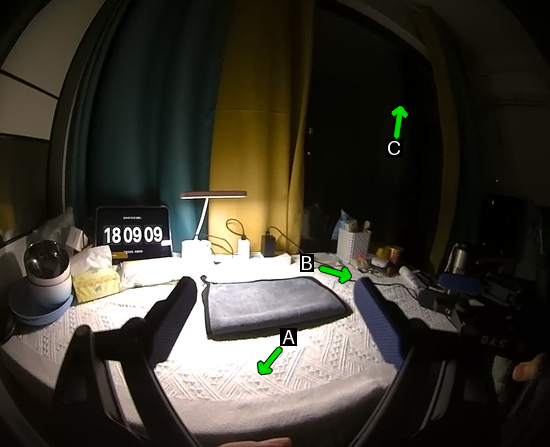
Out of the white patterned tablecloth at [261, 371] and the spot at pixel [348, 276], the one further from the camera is the spot at pixel [348, 276].
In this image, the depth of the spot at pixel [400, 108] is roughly eighty-eight centimetres.
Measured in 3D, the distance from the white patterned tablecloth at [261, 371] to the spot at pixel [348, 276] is forty-five centimetres.
